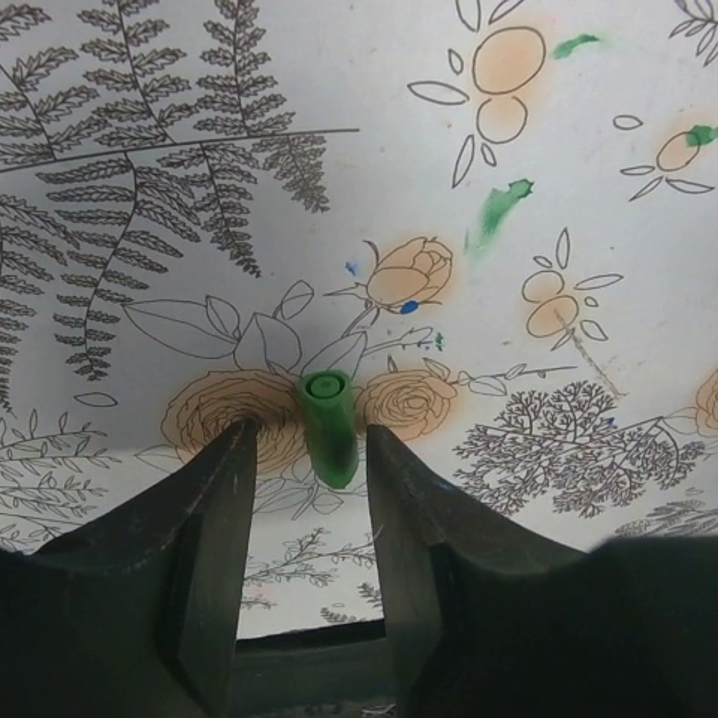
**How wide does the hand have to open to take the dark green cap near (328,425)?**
Maybe 12 mm.

